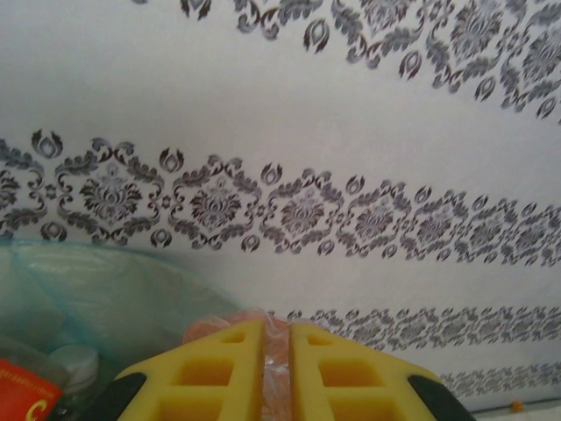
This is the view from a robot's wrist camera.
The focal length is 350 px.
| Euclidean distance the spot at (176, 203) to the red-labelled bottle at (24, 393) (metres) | 0.14 |
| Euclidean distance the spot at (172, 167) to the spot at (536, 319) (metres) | 0.48 |
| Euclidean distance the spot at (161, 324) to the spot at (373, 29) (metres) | 0.22 |
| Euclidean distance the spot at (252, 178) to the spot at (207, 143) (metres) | 0.04 |
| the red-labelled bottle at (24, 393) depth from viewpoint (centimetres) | 19 |
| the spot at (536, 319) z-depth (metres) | 0.43 |
